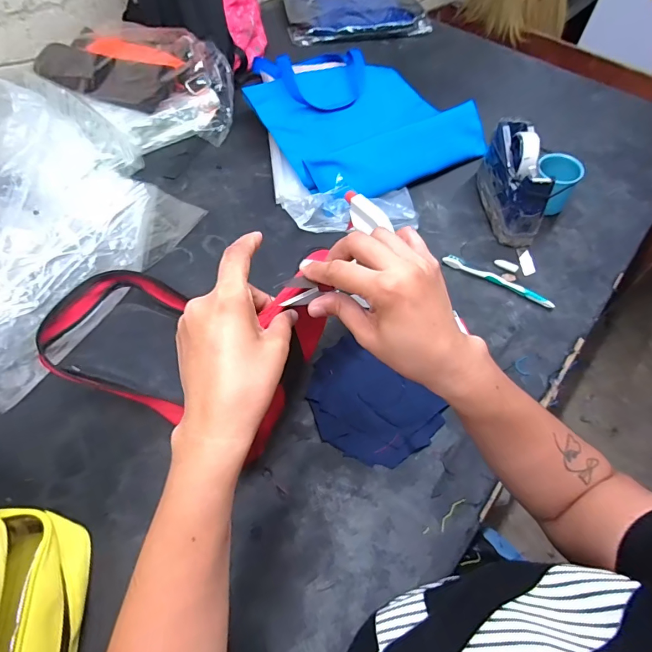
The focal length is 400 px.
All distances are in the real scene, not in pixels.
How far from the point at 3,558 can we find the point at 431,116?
92.0 cm

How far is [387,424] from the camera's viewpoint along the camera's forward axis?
1.627 feet

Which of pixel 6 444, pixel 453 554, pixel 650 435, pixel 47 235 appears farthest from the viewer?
pixel 650 435

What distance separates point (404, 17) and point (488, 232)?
76.8 centimetres

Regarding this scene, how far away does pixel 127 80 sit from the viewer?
772 mm

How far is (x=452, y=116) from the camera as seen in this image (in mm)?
789

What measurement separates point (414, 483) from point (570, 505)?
0.180 meters

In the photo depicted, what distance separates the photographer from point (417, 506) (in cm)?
45.1

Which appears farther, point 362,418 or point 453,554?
point 362,418

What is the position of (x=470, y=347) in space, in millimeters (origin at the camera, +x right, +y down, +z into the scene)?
(103, 15, 278)

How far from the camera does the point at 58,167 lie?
0.716 meters

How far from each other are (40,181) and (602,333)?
73.10 inches

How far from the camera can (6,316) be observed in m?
0.573

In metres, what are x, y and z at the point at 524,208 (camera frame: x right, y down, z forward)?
(0.316, -0.186, 0.611)

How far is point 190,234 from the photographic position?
68.2 centimetres

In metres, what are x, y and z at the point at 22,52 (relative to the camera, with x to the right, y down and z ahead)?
(-0.655, -0.596, 0.905)

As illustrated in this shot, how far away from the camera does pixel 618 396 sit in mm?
1379

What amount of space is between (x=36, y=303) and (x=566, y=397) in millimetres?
1479

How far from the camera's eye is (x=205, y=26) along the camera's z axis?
0.816 m

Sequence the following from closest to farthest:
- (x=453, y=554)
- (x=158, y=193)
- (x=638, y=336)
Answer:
(x=453, y=554) < (x=158, y=193) < (x=638, y=336)

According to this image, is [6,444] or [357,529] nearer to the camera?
[357,529]

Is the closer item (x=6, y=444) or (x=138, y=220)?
(x=6, y=444)

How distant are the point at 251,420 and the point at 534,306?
1.676ft
